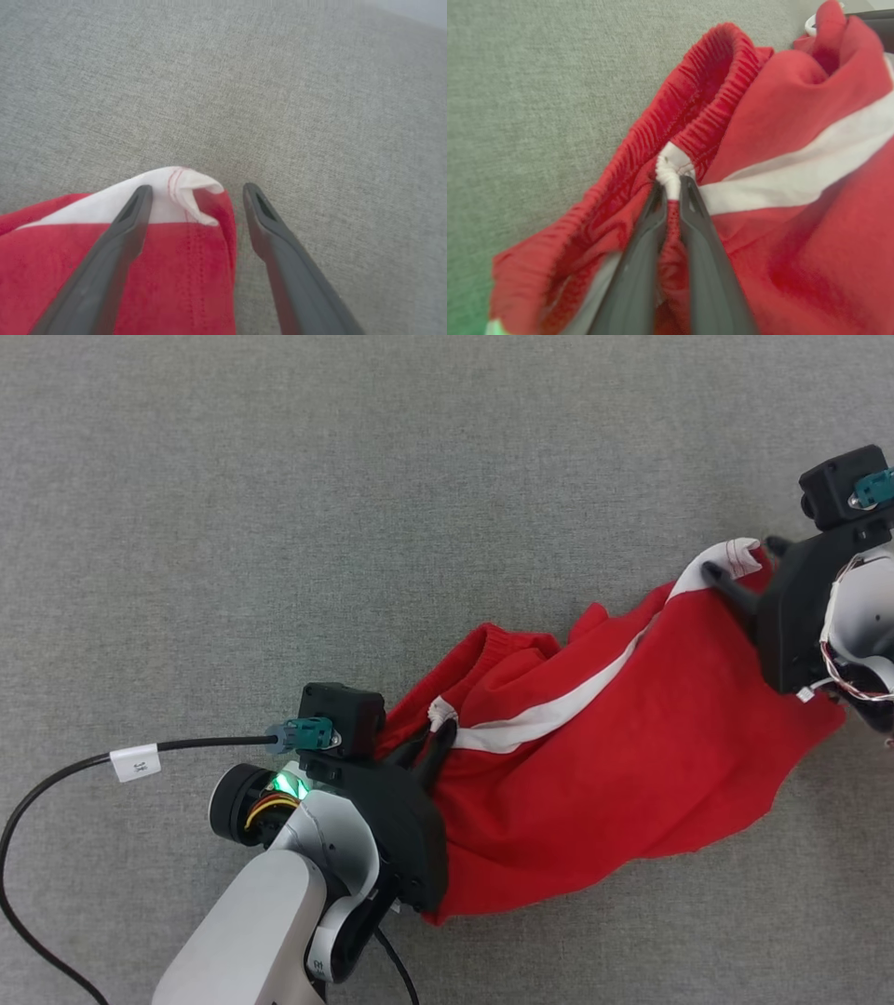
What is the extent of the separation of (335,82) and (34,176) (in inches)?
7.03

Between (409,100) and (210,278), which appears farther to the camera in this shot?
(409,100)

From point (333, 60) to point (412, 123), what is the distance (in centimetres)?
6.1

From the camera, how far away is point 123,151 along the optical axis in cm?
11.6

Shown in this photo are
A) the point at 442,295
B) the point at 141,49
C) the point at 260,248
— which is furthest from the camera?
the point at 141,49

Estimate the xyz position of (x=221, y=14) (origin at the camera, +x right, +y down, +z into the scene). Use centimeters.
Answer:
(-0.1, -10.4, 16.2)

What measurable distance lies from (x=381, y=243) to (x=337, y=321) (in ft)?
0.266

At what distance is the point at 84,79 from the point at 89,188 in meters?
0.066

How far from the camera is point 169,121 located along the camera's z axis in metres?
0.125

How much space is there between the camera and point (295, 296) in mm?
60

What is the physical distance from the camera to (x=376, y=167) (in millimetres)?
129

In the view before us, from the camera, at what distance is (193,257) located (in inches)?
3.94

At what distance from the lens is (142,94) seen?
130 mm

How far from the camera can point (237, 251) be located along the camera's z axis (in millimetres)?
106

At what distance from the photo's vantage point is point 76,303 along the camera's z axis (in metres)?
0.051

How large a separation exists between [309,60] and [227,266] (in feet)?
0.442

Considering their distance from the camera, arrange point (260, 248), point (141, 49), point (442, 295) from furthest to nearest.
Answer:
point (141, 49) → point (442, 295) → point (260, 248)

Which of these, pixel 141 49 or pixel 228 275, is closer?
pixel 228 275

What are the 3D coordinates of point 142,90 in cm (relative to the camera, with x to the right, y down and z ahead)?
(-4.7, -4.4, 13.0)

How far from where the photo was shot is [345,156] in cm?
12.9

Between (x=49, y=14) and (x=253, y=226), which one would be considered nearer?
(x=253, y=226)

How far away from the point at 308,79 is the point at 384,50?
0.218ft

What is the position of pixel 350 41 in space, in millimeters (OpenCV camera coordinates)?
(86, -85, 166)
